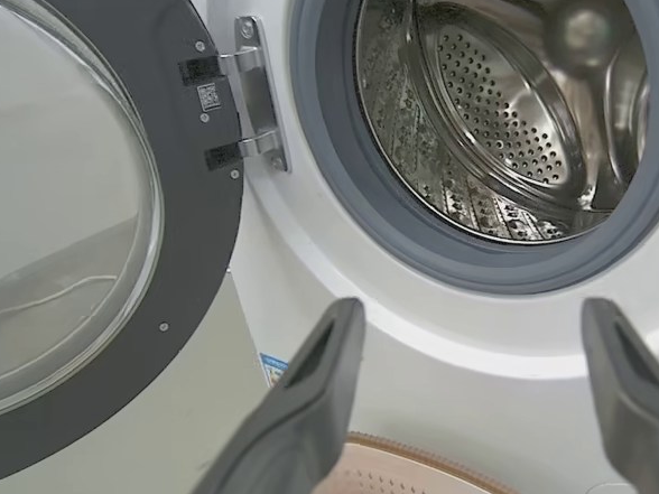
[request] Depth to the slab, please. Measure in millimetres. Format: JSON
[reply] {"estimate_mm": null}
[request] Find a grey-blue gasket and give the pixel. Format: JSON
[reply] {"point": [333, 177]}
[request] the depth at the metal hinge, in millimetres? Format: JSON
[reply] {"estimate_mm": 539}
